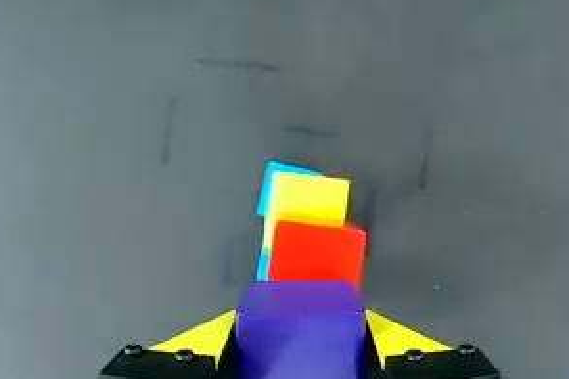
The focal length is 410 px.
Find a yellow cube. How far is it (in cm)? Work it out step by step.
Location: (299, 198)
Opposite edges: (268, 209), (346, 218)
Size in pixels = sqrt((346 - 268)^2 + (218 - 209)^2) = 79 px
Actual size ≈ 3.0 cm
Distance from the camera = focal length * actual size / size in pixels = 410 * 3.0 / 79 = 15.6 cm
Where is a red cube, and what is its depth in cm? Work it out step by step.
Location: (309, 251)
Opposite edges: (272, 249), (362, 257)
Size in pixels = sqrt((362 - 272)^2 + (257 - 249)^2) = 90 px
Actual size ≈ 2.9 cm
Distance from the camera = focal length * actual size / size in pixels = 410 * 2.9 / 90 = 13.2 cm
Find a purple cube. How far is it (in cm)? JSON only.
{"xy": [299, 332], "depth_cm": 8.4}
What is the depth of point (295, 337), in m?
0.084
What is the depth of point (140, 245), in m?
0.239
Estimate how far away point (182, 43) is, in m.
0.243
